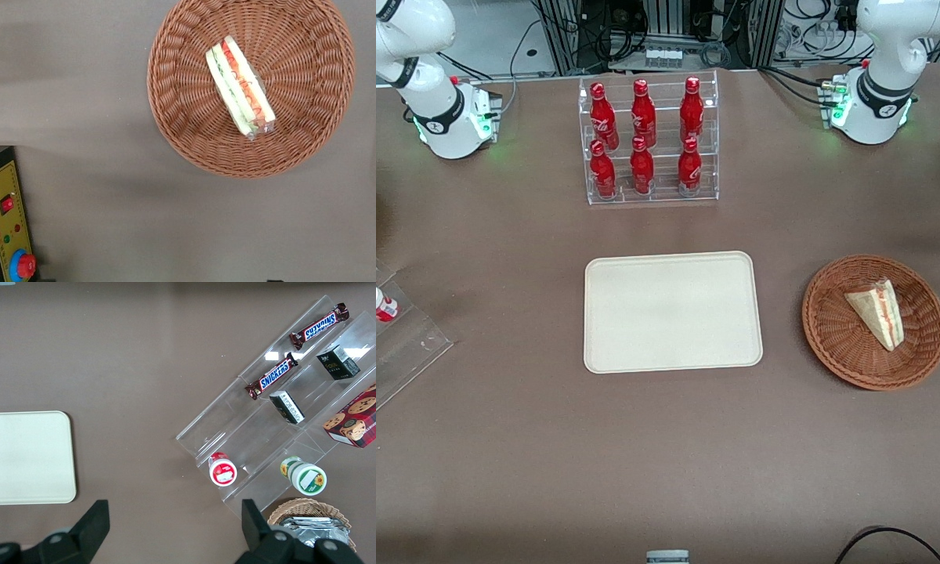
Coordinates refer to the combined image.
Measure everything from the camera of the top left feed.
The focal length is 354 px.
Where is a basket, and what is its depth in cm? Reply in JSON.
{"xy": [189, 131], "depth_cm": 57.0}
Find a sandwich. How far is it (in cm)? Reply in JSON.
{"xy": [240, 87], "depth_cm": 47.2}
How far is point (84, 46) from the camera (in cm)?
54.9
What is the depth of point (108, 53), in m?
0.551
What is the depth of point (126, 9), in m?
0.527
